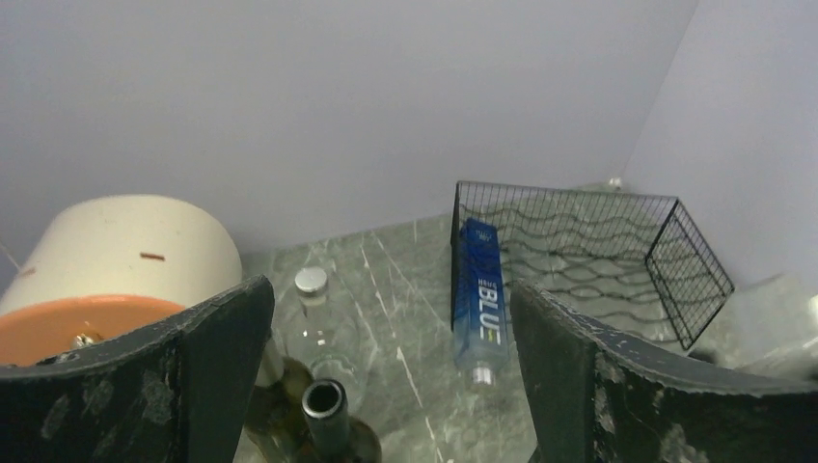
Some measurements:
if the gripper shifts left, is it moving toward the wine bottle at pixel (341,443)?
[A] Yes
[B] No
A
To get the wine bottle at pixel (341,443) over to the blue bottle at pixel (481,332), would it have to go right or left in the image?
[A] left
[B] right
B
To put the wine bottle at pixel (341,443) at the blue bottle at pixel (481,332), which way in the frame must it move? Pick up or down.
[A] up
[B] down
A
